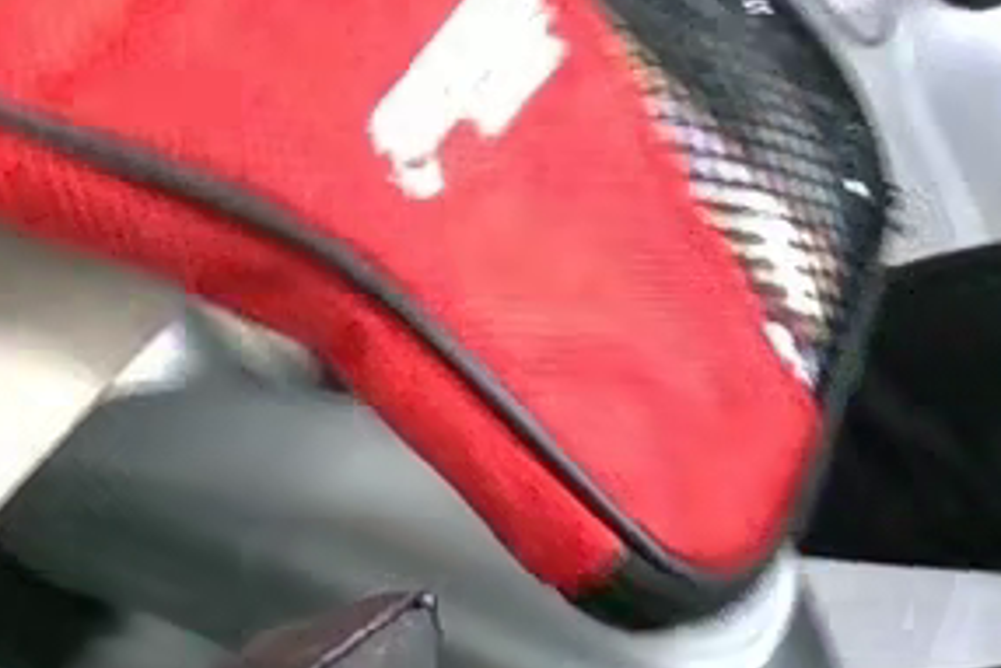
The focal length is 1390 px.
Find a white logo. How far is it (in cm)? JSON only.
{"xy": [491, 50], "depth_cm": 17.7}
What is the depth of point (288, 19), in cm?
15.2
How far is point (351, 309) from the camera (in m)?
0.153
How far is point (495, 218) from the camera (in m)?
0.173
